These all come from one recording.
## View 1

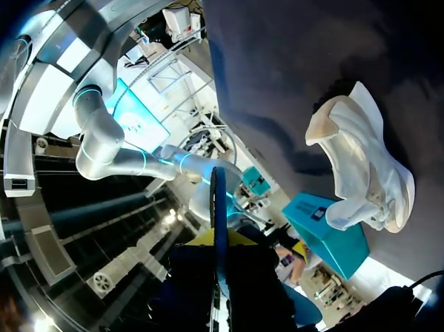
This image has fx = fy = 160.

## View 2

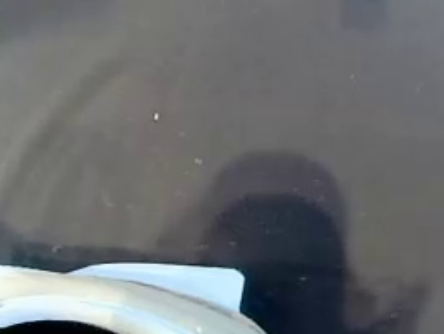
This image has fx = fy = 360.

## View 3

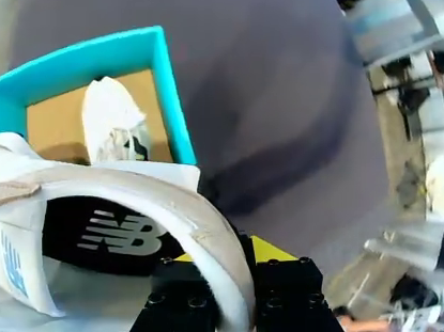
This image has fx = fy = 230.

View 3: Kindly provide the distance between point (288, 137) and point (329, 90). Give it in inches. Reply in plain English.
Best guess: 7.9 in.
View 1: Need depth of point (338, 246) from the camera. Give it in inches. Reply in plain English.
12.8 in from the camera.
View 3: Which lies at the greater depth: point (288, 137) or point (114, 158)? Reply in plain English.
Point (288, 137) is more distant.
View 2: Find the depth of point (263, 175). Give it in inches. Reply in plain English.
It's 7.0 in away.
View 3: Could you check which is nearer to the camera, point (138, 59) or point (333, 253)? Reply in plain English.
Point (138, 59) is the nearer one.
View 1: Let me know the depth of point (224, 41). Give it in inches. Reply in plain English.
12.5 in, roughly.
